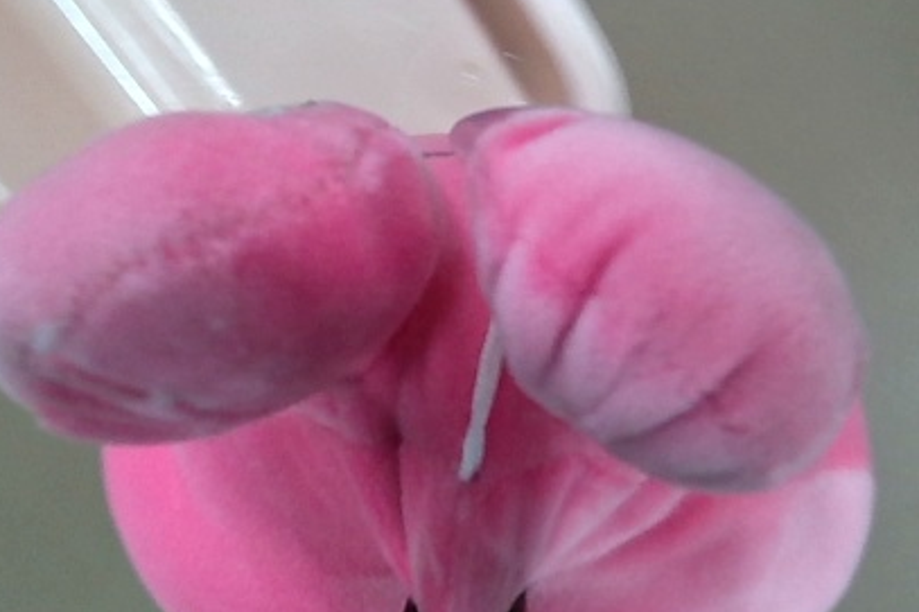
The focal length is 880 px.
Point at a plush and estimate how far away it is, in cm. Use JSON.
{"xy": [534, 353], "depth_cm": 12.0}
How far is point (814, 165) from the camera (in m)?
0.433
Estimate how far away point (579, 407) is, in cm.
12.1
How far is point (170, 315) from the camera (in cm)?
11.4
